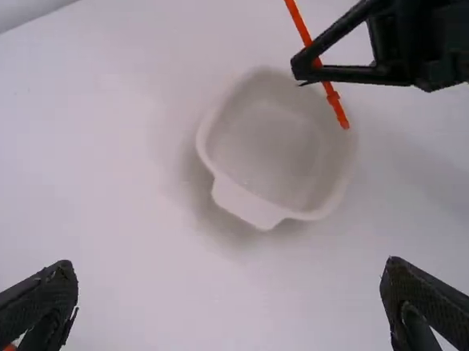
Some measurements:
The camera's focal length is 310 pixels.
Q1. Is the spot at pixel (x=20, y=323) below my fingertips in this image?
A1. Yes.

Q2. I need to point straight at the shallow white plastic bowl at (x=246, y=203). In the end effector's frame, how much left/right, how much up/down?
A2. Move 1.4 centimetres to the right and 6.4 centimetres down.

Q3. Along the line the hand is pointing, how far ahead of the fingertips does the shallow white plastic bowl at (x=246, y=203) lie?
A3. 13.6 centimetres or so.

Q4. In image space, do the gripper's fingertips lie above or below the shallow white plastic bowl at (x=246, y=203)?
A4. In the shot, the gripper's fingertips are below the shallow white plastic bowl at (x=246, y=203).

